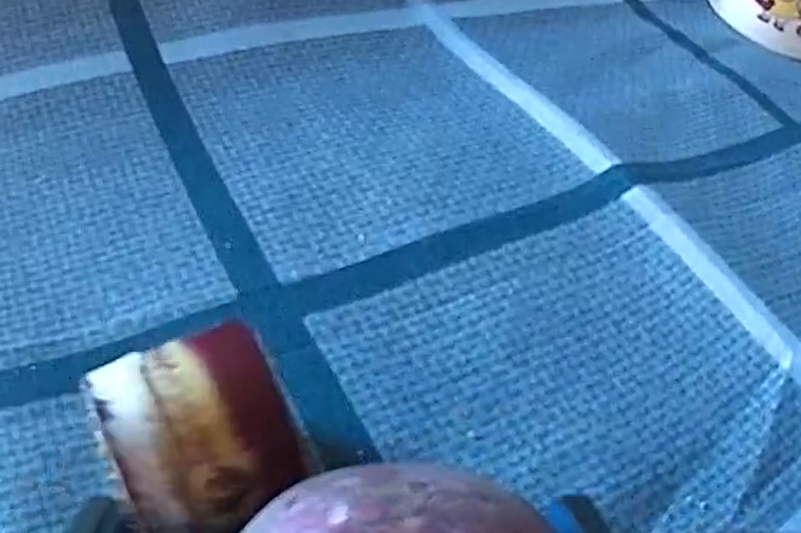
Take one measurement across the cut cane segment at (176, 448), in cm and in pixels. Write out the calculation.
Real size ≈ 2.9 cm
Endpoints: (116, 477), (285, 398)
Size in pixels = sqrt((285 - 116)^2 + (477 - 398)^2) = 187 px
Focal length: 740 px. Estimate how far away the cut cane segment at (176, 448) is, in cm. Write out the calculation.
Distance = focal length * real size / size in pixels = 740 * 2.9 / 187 = 11.5 cm
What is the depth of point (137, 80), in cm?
20.8
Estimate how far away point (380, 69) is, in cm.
22.9
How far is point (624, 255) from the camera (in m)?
0.18
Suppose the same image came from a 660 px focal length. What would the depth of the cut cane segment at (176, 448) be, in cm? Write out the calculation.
Distance = focal length * real size / size in pixels = 660 * 2.9 / 187 = 10.2 cm
